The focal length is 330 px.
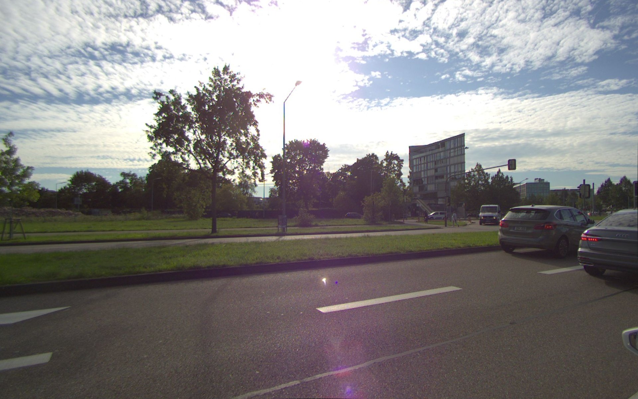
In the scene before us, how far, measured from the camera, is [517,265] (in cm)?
809

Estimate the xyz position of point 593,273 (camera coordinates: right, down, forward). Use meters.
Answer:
(5.62, 1.42, 6.77)

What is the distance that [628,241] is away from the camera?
621 cm

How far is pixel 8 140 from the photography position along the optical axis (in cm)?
1671

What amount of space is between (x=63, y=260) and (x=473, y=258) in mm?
9992

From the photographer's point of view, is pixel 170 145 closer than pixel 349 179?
Yes

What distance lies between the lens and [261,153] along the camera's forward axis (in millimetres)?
25077

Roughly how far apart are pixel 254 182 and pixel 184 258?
16.2 metres

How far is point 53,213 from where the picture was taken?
5553 cm

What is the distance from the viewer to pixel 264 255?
26.4 ft

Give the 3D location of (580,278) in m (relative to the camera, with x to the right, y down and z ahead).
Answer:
(5.34, 1.51, 6.74)

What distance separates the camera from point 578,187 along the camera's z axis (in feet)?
76.4

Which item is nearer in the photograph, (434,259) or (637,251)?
(637,251)

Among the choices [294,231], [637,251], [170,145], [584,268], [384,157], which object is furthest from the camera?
[384,157]

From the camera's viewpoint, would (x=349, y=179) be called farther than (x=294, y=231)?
Yes

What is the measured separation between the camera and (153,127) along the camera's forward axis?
20034mm

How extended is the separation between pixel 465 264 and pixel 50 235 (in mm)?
21391

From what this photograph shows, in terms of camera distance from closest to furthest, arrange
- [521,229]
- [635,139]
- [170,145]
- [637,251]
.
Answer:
[637,251] → [521,229] → [170,145] → [635,139]

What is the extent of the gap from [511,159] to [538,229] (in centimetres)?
2413

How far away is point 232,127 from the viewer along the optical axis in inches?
871

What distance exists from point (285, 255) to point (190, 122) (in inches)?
612

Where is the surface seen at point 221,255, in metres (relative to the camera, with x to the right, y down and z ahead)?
(-2.38, 1.24, 7.80)

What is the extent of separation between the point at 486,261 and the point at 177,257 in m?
7.75
